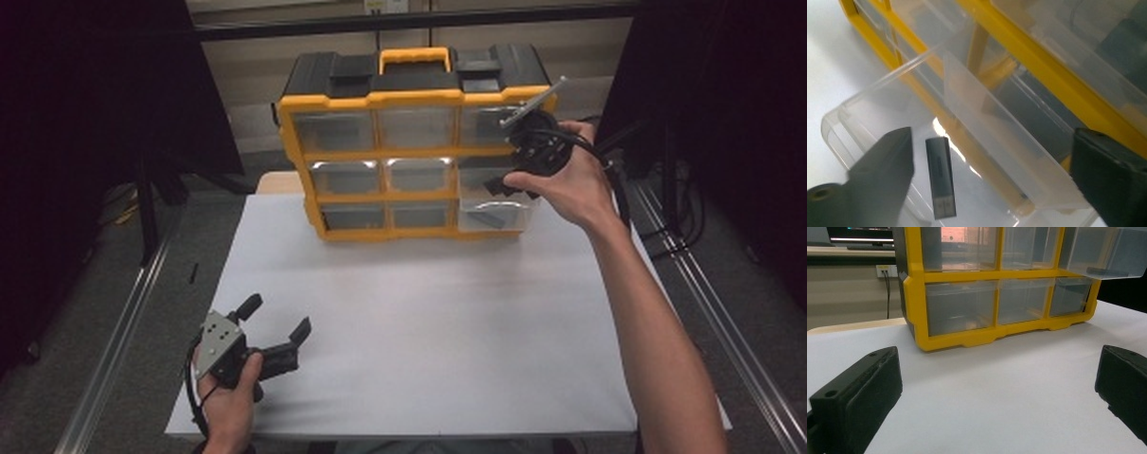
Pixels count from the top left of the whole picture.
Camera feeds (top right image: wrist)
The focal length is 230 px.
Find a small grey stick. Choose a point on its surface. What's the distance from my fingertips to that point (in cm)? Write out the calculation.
Where the fingertips would meet: at (989, 139), depth ≈ 11.2 cm
Small grey stick: at (940, 178), depth ≈ 17.2 cm
Ahead = object depth - fingertip depth = 17.2 - 11.2 = 6.0 cm
Right of the fingertips ≈ -3.2 cm
Down from the fingertips ≈ 3.3 cm
Distance = sqrt(ahead^2 + right^2 + down^2) = sqrt(6.0^2 + (-3.2)^2 + 3.3^2) = 7.6 cm
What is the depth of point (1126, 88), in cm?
10.0
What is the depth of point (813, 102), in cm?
31.3
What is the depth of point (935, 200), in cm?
16.7
